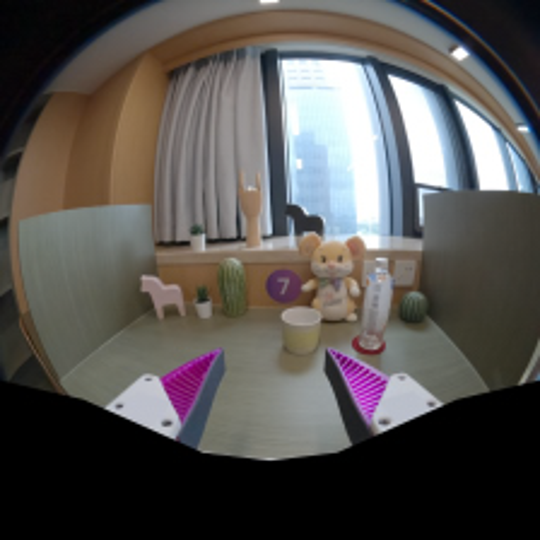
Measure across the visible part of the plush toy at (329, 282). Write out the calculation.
True span ≈ 21.8 cm
Opposite edges: (328, 319), (332, 242)
Span in the image = √((332 − 328)² + (319 − 242)²) = 77 px
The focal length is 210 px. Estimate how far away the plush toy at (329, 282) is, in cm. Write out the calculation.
Depth = focal length × true span / span in the image = 210 × 21.8 / 77 = 59.5 cm
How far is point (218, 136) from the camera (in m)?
0.878
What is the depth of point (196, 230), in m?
0.709
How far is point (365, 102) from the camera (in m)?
0.997
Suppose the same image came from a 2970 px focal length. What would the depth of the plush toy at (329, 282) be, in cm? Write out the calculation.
Depth = focal length × true span / span in the image = 2970 × 21.8 / 77 = 840.9 cm
